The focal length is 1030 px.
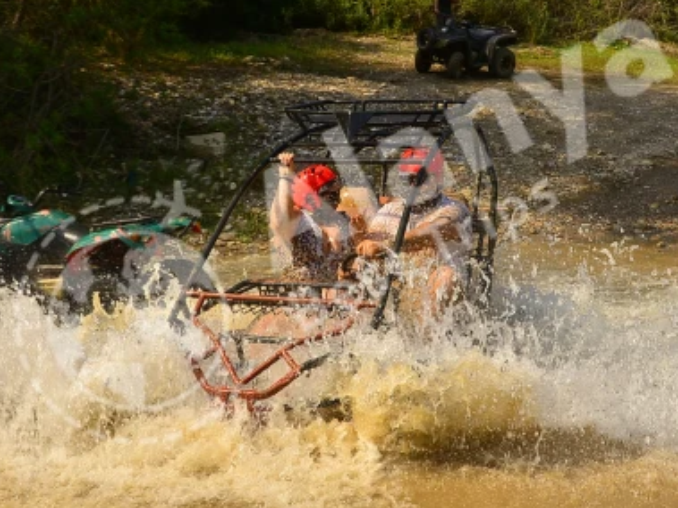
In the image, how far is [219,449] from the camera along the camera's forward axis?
5.74 metres

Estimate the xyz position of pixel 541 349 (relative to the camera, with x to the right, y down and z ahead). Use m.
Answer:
(1.41, 0.66, 7.22)

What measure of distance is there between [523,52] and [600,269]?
12504mm

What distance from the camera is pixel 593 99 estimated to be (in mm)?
17280

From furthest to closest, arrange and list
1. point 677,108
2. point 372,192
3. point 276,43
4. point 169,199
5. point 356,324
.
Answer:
point 276,43 → point 677,108 → point 169,199 → point 372,192 → point 356,324

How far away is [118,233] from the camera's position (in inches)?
290

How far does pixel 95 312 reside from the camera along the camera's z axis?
704cm

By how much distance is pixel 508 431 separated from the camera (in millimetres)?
6218

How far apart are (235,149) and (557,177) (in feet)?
13.3

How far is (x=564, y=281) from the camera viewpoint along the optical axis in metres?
9.62

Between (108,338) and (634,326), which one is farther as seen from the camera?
(634,326)

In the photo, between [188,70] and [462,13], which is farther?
[462,13]

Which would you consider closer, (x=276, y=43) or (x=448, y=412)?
(x=448, y=412)

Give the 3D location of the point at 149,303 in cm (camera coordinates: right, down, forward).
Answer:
(-124, 32, 680)

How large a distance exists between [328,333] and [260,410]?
0.57 m

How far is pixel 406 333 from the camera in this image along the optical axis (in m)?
6.28

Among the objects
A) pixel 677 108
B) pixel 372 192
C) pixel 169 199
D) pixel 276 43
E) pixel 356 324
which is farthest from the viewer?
pixel 276 43

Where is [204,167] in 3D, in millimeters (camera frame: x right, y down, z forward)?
(-1638, -1063, 12620)

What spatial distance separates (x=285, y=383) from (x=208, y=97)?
9675mm

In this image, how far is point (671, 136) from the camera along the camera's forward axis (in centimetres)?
1473

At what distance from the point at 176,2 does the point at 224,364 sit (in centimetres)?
1130

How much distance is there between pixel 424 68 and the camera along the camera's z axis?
1827 cm

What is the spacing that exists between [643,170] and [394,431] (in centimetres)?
840
